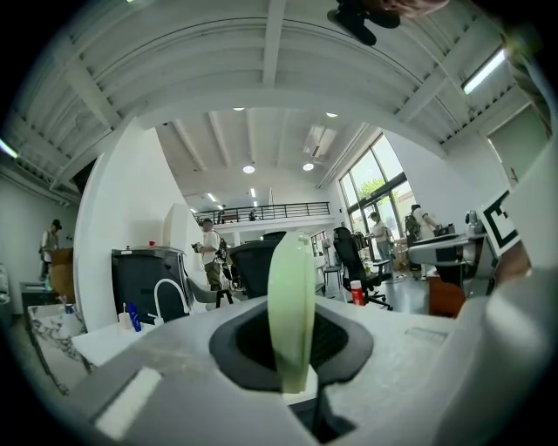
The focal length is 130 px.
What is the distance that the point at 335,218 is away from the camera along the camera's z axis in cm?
616.9

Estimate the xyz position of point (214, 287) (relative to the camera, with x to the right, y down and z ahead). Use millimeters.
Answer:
(-825, 738, 1411)

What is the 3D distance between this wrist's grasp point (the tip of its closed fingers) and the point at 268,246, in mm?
533

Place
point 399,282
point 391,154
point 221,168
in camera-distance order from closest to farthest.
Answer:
1. point 399,282
2. point 391,154
3. point 221,168

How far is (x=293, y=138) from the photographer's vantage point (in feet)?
15.77

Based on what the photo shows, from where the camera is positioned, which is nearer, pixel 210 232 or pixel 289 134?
pixel 210 232

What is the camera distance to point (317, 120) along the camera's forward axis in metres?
3.80

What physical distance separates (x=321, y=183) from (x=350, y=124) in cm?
305.0

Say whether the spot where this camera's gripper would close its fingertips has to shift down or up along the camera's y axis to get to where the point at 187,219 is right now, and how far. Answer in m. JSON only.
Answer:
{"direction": "up", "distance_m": 0.163}

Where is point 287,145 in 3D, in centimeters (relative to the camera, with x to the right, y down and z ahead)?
(19.6, -351.9, 517.3)

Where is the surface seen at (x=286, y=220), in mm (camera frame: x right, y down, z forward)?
(170, -266, 6059)

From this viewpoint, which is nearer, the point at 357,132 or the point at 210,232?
the point at 210,232

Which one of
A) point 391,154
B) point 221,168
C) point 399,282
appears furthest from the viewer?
point 221,168

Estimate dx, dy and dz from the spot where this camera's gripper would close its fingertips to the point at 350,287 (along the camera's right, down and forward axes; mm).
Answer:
(793, 669, 1274)

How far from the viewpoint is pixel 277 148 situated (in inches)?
210.09

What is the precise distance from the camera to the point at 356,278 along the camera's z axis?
51.75 inches

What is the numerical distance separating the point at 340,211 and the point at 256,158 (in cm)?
466.1

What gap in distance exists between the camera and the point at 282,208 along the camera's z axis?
21.101ft

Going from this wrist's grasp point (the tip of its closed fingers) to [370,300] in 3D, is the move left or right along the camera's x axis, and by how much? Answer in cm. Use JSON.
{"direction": "right", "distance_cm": 110.3}

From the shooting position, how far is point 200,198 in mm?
5971

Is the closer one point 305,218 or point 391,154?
point 391,154

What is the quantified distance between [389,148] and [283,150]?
4144 mm

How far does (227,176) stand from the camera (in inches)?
236.63

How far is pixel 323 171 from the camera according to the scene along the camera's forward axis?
20.220 feet

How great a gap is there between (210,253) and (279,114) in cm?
487.7

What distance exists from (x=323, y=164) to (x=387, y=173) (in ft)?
9.63

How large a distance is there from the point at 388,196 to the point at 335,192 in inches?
104.37
